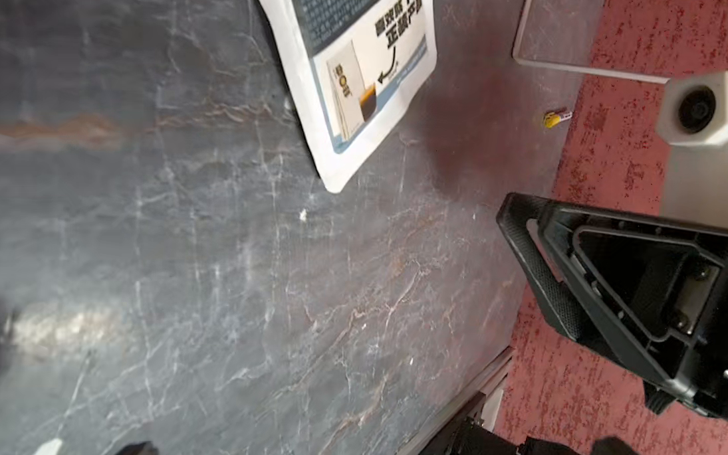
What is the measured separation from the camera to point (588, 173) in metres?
0.74

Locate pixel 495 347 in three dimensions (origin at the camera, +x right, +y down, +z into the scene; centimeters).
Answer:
(18.5, 15.6, 63.0)

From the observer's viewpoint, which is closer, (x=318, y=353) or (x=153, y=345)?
(x=153, y=345)

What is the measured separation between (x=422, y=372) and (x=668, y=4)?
0.69 m

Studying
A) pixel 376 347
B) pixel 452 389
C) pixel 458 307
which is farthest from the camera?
pixel 452 389

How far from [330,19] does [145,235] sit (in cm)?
8.5

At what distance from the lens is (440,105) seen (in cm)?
26.2

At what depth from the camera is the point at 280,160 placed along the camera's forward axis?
15.9cm

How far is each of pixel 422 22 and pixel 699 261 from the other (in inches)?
5.98

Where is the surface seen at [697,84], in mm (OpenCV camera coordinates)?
(159, -64, 209)

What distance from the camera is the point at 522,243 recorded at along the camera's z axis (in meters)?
0.21

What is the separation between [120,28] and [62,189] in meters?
0.04

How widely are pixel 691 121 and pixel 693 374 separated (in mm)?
112

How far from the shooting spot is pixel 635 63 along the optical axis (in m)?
0.71

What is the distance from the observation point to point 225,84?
0.13 metres

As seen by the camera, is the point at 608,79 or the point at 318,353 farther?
the point at 608,79

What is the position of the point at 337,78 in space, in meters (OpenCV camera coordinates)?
(-0.009, -0.050, 0.159)

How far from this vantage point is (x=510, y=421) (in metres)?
0.79

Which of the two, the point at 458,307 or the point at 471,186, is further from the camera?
the point at 458,307

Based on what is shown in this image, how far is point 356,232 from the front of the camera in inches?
8.52

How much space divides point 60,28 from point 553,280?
0.20m

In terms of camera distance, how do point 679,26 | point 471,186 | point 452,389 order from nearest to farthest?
point 471,186, point 452,389, point 679,26

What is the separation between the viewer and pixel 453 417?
50.0cm
